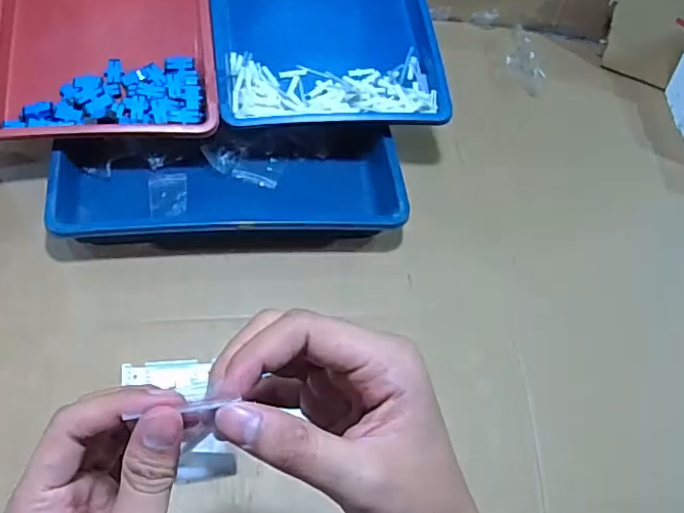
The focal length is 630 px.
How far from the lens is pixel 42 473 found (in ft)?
0.724

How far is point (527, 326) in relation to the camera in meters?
0.613

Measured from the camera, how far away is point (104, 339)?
54.5 centimetres

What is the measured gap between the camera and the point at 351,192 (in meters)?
0.672

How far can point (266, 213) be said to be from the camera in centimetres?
63.7

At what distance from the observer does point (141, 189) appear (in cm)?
63.9

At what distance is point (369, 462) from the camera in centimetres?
23.9
